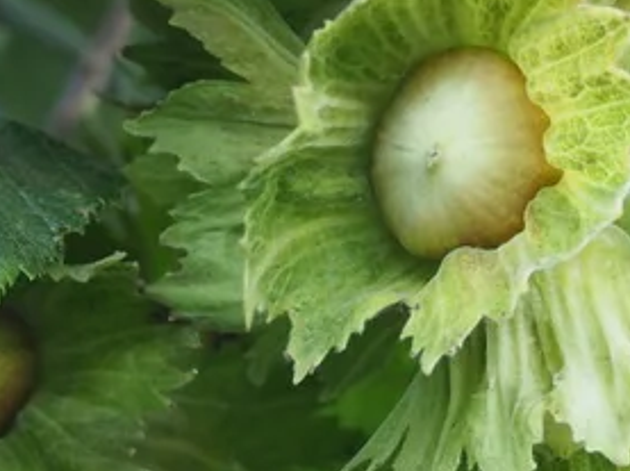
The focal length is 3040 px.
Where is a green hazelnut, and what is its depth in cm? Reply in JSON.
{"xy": [460, 153], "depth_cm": 22.4}
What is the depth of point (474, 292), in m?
0.220
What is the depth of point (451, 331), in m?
0.219
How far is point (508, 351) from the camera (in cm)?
22.4
